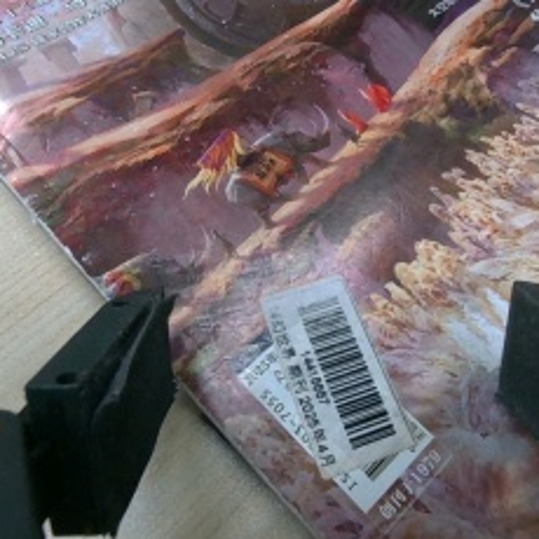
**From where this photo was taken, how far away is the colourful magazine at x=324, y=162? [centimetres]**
Roughly 13.1 centimetres.

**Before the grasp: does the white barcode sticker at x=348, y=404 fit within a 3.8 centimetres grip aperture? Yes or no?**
Yes

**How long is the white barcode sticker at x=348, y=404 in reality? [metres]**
around 0.038 metres

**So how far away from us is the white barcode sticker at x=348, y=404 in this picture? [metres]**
The white barcode sticker at x=348, y=404 sits about 0.101 metres away.

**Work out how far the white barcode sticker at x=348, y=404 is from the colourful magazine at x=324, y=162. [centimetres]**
approx 6.2 centimetres

